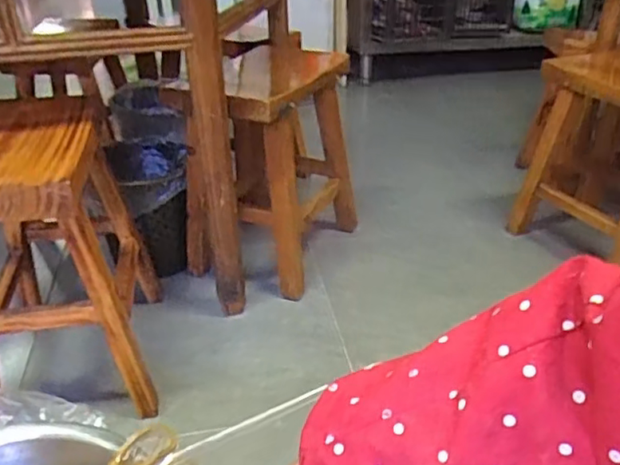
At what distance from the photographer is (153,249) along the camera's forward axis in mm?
1293

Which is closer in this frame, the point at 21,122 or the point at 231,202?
the point at 21,122

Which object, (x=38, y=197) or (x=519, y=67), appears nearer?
(x=38, y=197)

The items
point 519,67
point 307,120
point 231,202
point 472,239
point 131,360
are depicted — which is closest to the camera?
point 131,360

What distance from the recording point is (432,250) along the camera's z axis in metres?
1.42

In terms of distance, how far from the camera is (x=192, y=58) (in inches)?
38.11

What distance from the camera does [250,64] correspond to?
4.659ft

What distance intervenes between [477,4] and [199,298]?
2000 millimetres

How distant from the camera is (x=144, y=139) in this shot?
1.40 m

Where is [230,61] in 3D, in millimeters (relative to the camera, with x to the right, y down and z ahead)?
(-176, -380, 1406)

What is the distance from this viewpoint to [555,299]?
0.28m

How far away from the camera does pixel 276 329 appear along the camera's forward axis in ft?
3.83

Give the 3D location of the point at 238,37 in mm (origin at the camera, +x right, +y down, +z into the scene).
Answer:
(-167, -460, 1500)

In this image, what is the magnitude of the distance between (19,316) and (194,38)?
492 millimetres

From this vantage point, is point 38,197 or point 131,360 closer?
point 38,197

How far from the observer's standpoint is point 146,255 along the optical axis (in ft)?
4.09

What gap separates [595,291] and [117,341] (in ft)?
2.67

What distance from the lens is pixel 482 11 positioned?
8.830 ft

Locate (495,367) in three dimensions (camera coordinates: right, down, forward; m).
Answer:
(0.090, 0.065, 0.274)

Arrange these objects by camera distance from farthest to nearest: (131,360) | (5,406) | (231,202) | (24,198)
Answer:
1. (231,202)
2. (131,360)
3. (24,198)
4. (5,406)

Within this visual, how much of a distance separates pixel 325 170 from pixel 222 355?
55.4cm

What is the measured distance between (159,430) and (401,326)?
0.74 meters

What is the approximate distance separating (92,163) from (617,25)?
1.38 metres
